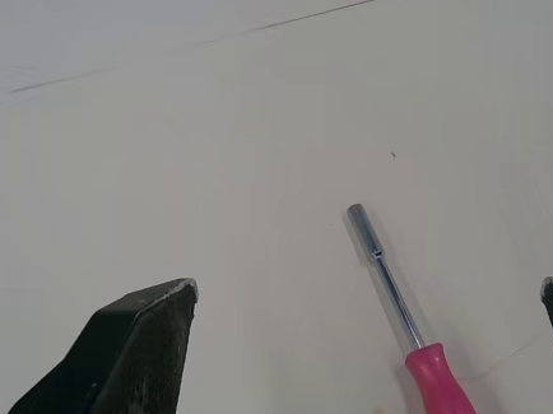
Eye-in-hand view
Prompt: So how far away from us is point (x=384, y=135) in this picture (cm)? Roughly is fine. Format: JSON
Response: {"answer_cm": 31}

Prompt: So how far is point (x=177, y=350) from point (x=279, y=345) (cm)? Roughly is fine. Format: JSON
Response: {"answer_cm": 17}

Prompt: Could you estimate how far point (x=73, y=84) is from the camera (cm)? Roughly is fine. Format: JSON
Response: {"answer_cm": 37}

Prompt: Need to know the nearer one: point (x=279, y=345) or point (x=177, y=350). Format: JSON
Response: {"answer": "point (x=177, y=350)"}

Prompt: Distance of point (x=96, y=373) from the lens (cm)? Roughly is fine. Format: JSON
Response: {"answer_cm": 6}

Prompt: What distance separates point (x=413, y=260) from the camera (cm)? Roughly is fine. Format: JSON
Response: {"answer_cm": 27}

